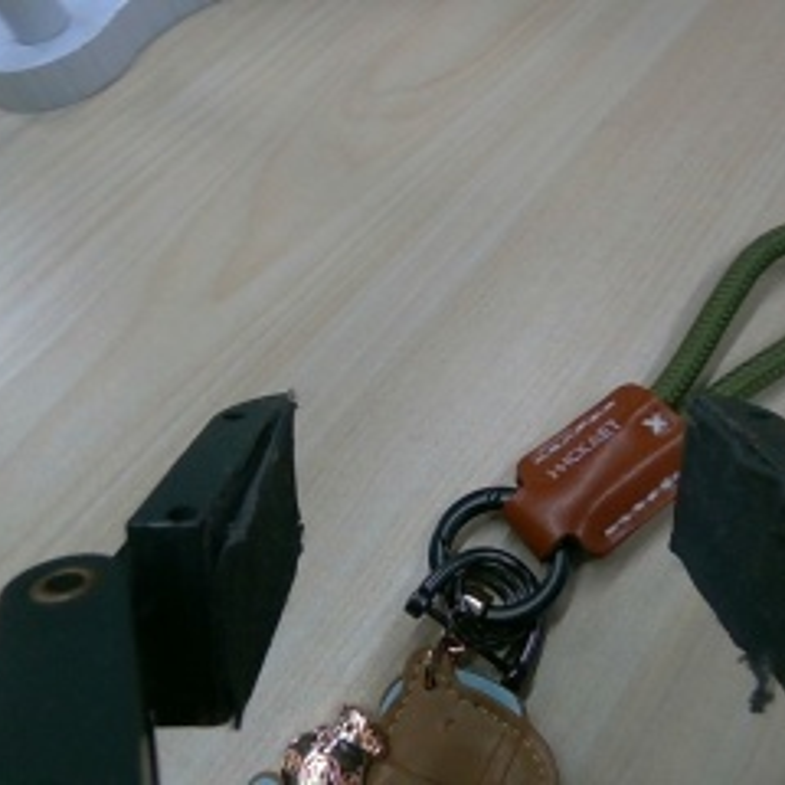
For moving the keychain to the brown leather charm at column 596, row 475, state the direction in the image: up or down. up
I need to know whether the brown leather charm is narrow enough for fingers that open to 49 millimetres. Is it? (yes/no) yes
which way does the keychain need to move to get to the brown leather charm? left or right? right
